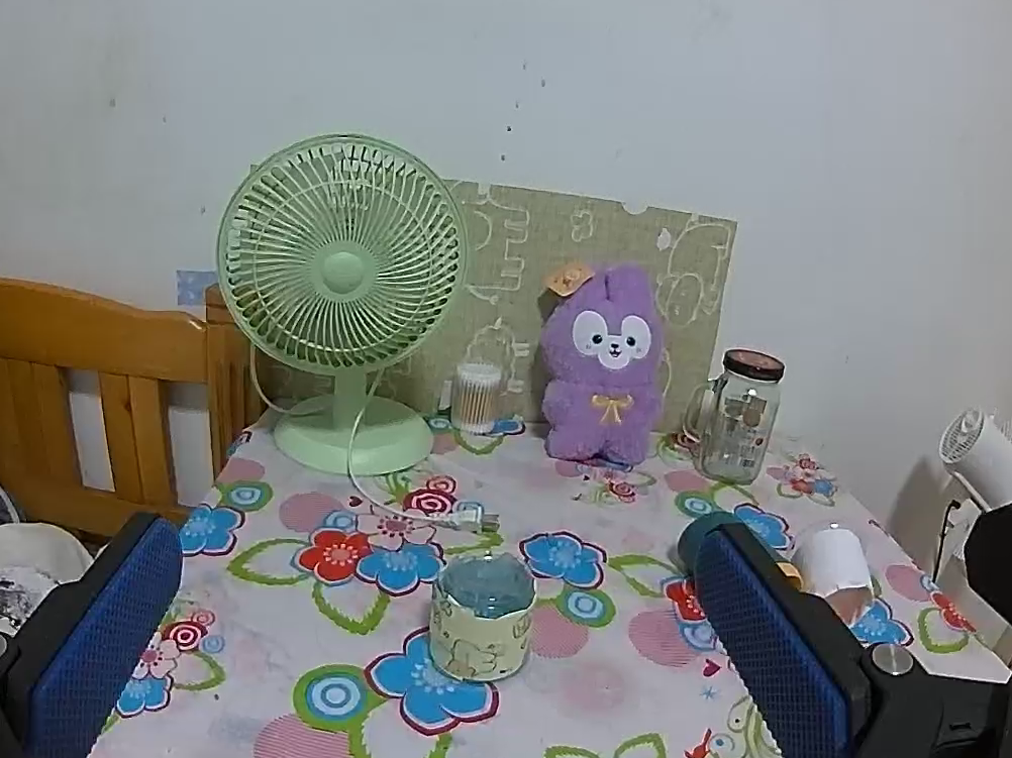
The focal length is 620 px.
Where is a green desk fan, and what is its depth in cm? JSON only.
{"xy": [340, 251], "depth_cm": 49.6}
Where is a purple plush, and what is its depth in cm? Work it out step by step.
Position in the image: (605, 333)
Edges: (601, 271), (601, 455)
Apparent span = 455 - 271 = 184 px
Real span ≈ 20.8 cm
Distance = focal length × real span / apparent span = 620 × 20.8 / 184 = 70.1 cm
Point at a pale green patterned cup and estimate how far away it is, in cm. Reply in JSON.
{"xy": [476, 648], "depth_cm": 33.9}
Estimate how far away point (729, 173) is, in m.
0.678
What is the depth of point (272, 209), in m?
0.494
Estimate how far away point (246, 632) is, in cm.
37.3
